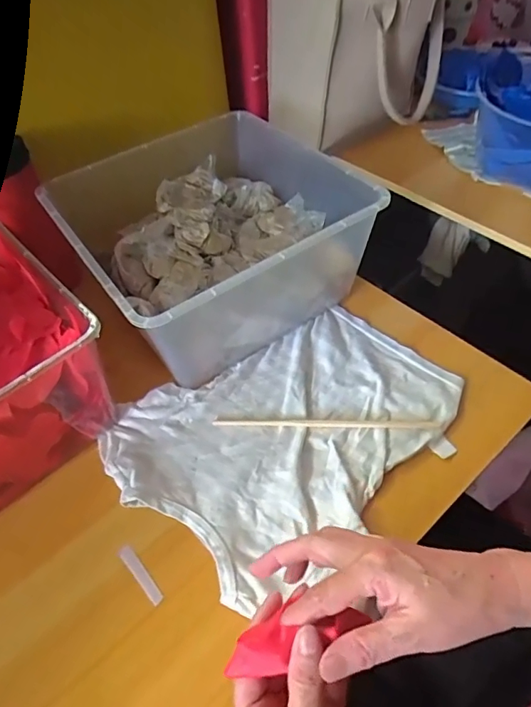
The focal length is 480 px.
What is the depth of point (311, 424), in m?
0.481
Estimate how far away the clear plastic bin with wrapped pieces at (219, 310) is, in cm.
57.8
